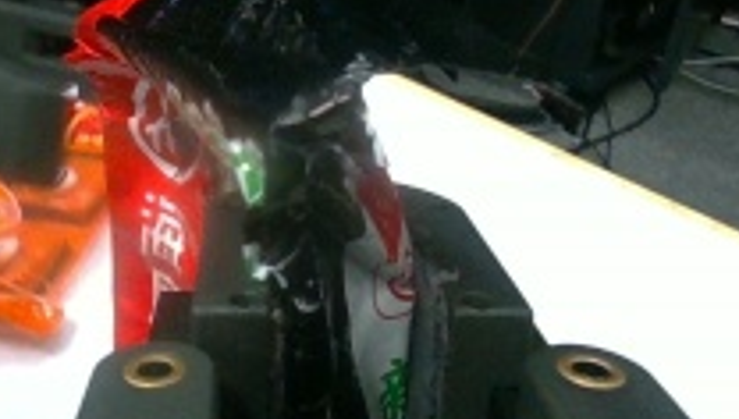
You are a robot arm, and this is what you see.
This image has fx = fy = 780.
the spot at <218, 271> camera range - 8 cm
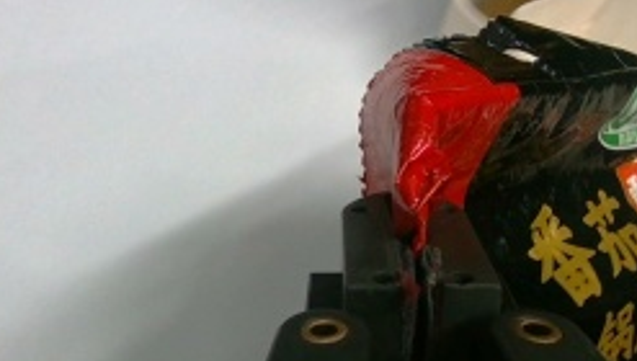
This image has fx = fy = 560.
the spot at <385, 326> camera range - 8 cm
